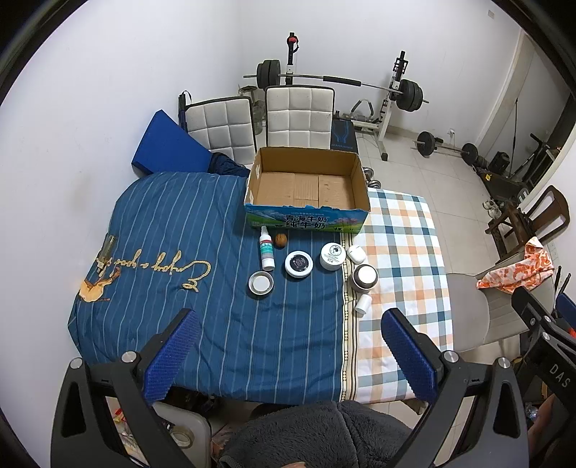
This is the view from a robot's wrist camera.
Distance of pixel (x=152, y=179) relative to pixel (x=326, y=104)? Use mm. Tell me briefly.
distance from pixel (x=326, y=104) to pixel (x=152, y=179) is roughly 981 mm
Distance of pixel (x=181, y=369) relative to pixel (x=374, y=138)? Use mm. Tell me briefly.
distance from pixel (x=374, y=138) to pixel (x=181, y=369) is roughly 2543 mm
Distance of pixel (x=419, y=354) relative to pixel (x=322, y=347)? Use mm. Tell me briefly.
distance from pixel (x=322, y=347) to pixel (x=419, y=354) is roughly 461 mm
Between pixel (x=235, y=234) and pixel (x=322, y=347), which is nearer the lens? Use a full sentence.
In this photo, of pixel (x=322, y=347) and pixel (x=235, y=234), the one closer to the camera is pixel (x=322, y=347).
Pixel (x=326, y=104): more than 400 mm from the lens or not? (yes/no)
Yes
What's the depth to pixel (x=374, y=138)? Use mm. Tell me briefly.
The picture puts pixel (x=374, y=138) at a depth of 2114 mm.
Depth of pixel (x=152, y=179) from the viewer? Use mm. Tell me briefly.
The picture puts pixel (x=152, y=179) at a depth of 702 mm.
